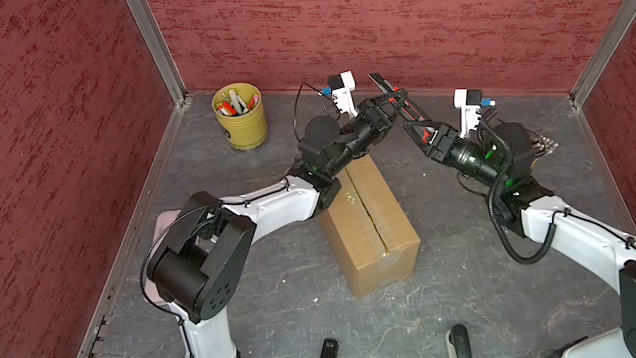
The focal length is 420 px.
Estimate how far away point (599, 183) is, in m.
1.054
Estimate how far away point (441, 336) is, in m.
0.817
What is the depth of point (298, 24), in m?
1.076
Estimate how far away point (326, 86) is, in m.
0.771
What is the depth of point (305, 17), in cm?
105.2
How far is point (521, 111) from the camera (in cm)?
120.1
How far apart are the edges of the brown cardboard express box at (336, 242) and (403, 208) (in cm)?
14.5
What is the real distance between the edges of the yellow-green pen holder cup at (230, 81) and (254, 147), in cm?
17.4
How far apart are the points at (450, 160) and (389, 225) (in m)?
0.173
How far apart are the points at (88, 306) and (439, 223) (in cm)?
77.2
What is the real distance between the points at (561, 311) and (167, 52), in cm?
114.6
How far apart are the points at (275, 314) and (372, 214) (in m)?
0.288
